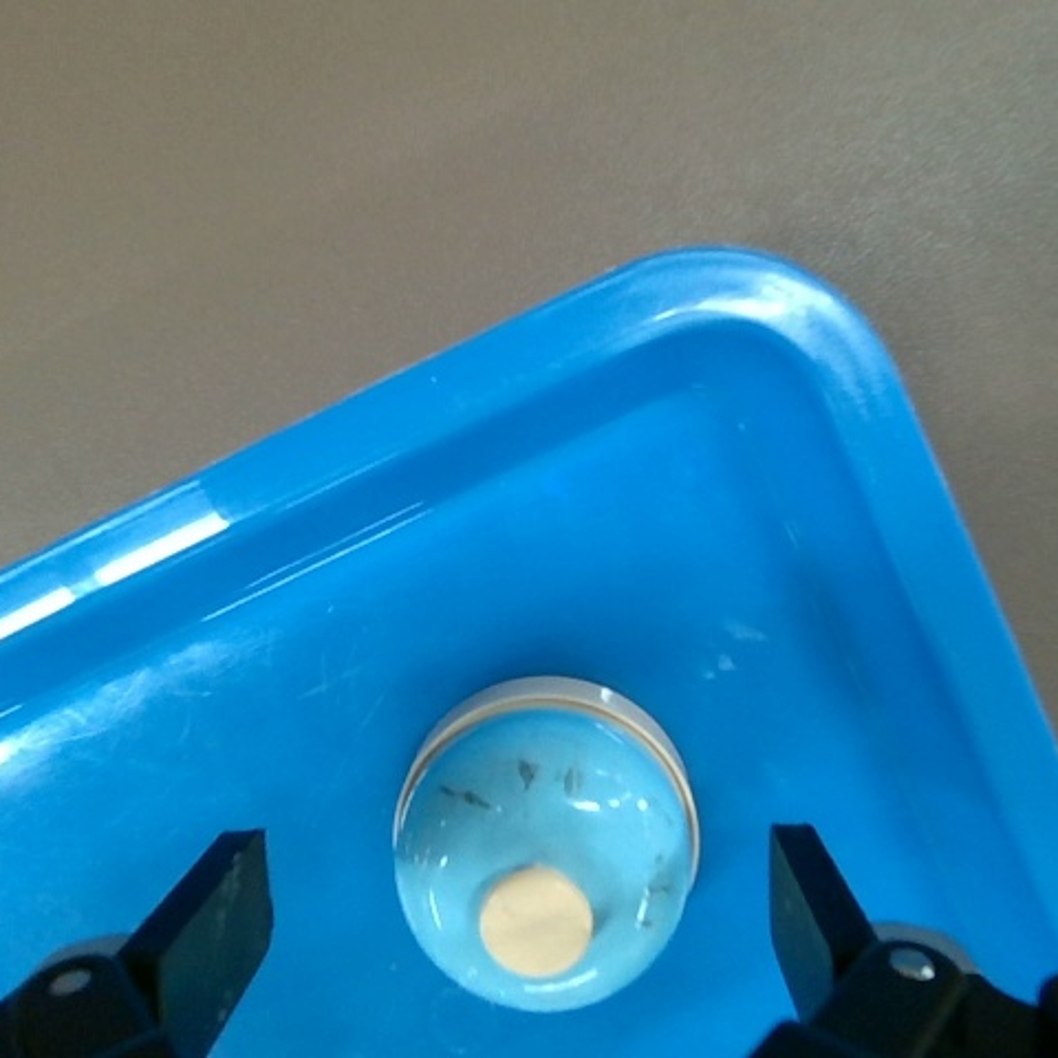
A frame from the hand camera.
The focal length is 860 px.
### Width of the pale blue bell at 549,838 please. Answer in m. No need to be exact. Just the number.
0.06

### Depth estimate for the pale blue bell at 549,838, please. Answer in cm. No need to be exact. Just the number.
15

